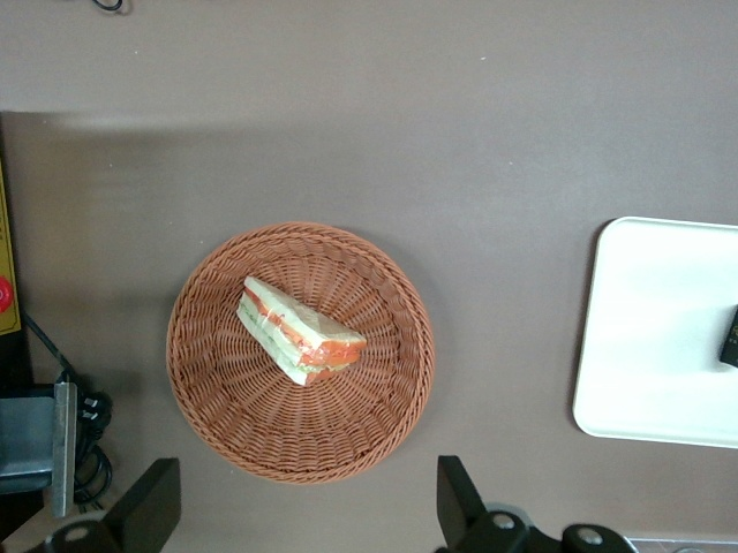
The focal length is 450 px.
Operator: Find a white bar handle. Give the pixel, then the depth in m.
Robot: I can't see the white bar handle here.
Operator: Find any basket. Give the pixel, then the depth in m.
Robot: (277, 421), 0.53 m
